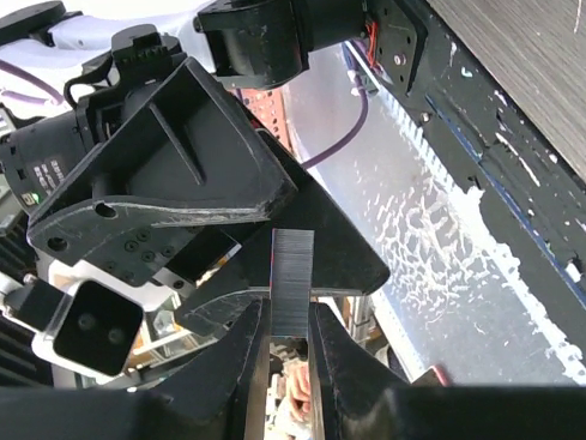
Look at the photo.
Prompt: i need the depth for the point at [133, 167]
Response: The distance from the camera to the point at [133, 167] comes out to 0.192 m.

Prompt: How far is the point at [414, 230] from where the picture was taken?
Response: The distance from the camera to the point at [414, 230] is 0.538 m.

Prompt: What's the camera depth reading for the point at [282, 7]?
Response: In camera coordinates, the point at [282, 7] has a depth of 0.388 m.

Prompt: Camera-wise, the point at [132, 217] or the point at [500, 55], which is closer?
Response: The nearer to the camera, of the point at [132, 217] and the point at [500, 55], is the point at [132, 217].

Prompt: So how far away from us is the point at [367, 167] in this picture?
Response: The point at [367, 167] appears at a camera distance of 0.613 m.

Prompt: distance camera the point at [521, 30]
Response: From where the picture was taken, the point at [521, 30] is about 0.280 m away.

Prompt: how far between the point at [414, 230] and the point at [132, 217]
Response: distance from the point at [414, 230] to the point at [132, 217] is roughly 0.410 m

